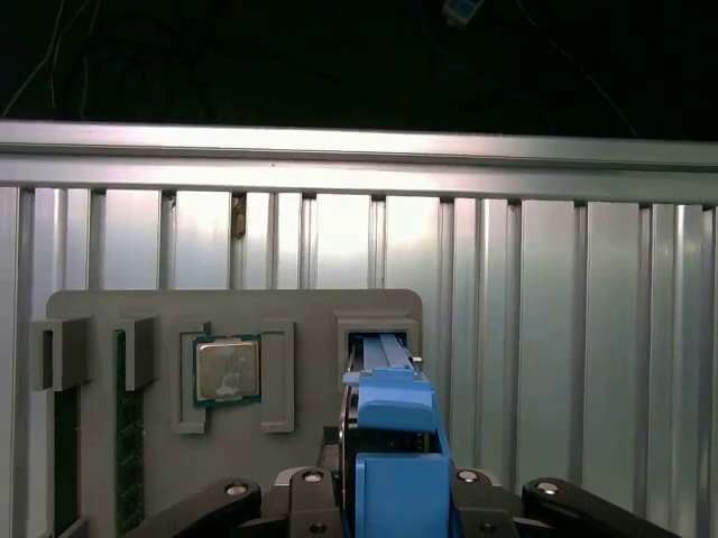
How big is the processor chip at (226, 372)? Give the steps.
Physical size ≈ 3.4 cm
Endpoints: (226, 337), (226, 401)
Size in pixels = 401 - 337 = 64 px
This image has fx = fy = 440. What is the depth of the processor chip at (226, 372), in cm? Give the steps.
Depth = focal length * physical size / size in pixels = 440 * 3.4 / 64 = 23.4 cm
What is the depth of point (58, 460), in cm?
23.2
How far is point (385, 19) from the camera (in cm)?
112.0
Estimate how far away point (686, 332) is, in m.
0.27
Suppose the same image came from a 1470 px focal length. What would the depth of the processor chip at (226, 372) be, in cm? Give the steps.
Depth = focal length * physical size / size in pixels = 1470 * 3.4 / 64 = 78.1 cm
